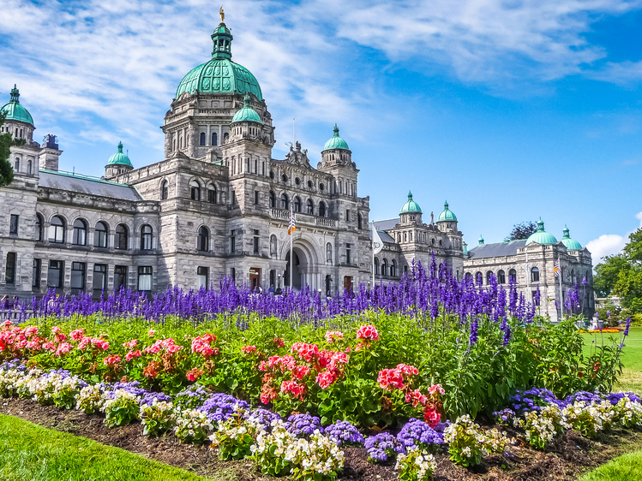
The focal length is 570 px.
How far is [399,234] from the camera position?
67.7 m

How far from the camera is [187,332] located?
10346mm

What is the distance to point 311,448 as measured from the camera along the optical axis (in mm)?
5824

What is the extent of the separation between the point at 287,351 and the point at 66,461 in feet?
11.3

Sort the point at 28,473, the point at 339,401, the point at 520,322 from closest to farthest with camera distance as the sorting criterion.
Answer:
the point at 28,473
the point at 339,401
the point at 520,322

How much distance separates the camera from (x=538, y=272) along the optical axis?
251 ft

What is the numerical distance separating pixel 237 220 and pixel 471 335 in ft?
118

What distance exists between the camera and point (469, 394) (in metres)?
7.08

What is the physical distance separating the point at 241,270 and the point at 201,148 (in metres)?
14.3

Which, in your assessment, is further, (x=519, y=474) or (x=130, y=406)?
(x=130, y=406)

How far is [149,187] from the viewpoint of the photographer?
4278cm

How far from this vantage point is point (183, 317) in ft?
47.6

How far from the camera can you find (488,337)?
7732mm

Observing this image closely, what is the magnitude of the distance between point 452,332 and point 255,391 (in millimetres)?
2935

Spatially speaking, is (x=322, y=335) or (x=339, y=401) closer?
(x=339, y=401)

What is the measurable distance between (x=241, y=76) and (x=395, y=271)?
28.5 metres

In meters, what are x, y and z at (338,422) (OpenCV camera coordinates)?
(0.20, 2.15, 6.71)

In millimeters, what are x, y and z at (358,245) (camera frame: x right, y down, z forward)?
(3459, 428, 52196)

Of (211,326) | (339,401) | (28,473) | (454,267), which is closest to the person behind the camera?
(28,473)

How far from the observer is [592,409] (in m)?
7.59

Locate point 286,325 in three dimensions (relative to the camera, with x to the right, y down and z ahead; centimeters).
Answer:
(-62, 154, 1025)

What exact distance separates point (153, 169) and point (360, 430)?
3852cm

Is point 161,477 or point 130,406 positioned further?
point 130,406
